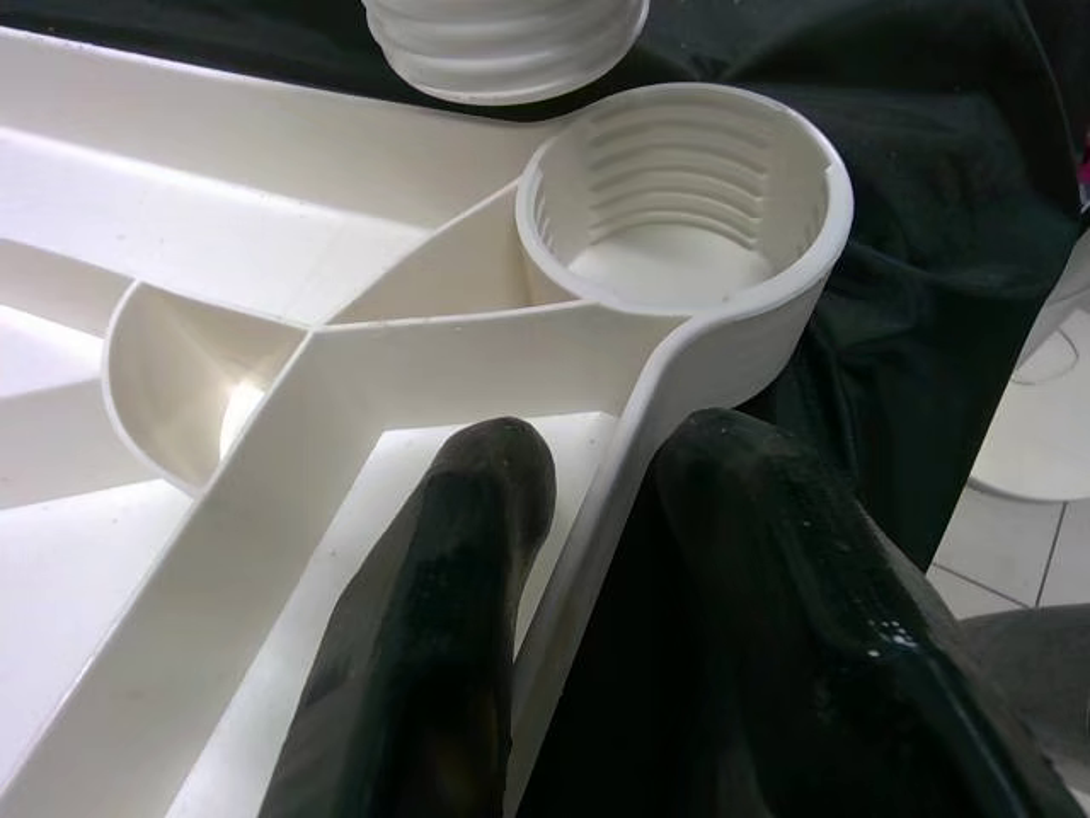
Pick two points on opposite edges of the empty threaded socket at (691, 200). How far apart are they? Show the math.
True size ≈ 5.7 cm
Edge pixels: (516, 200), (831, 200)
Size in the image = 831 - 516 = 315 px
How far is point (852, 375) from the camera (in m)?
0.121
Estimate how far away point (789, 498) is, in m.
0.067
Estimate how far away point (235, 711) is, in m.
0.110
